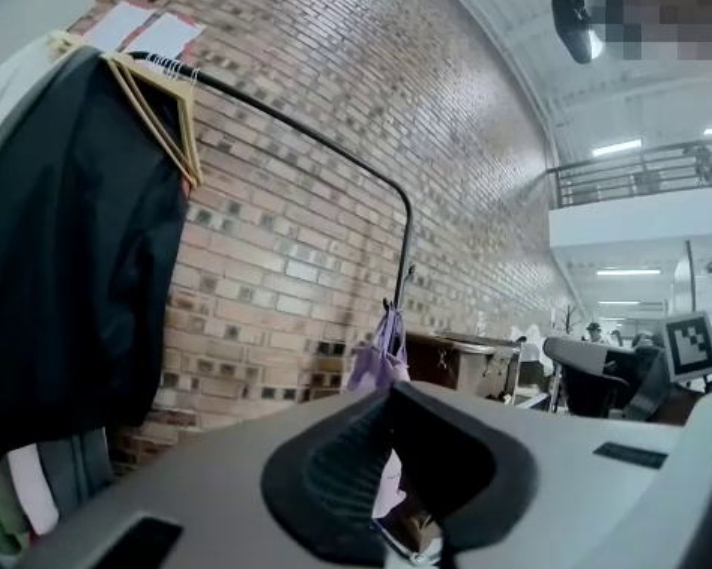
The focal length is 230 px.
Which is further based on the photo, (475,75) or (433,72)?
(475,75)

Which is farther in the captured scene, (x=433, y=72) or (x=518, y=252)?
(x=518, y=252)

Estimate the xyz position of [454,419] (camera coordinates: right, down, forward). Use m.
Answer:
(0.034, 0.050, 0.072)

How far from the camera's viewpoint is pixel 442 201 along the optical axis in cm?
123.3

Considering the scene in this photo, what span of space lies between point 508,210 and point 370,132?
164.5 centimetres

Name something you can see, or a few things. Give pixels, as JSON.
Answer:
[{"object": "wooden hanger", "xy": [159, 116]}]

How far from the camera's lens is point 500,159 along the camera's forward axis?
1.771m

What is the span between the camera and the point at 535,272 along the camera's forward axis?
226.6 centimetres

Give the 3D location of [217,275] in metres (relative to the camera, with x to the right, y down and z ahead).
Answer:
(-0.432, -0.024, 0.669)

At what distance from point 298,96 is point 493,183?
168.7 cm

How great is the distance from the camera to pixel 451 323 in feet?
4.197

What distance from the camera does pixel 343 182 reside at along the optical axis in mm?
890

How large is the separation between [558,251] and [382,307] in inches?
145.95

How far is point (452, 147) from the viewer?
1.311m

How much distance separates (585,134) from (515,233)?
4596 millimetres

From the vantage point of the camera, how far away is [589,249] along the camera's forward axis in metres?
2.477

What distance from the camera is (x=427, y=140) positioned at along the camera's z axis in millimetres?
1168

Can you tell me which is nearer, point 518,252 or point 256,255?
point 256,255
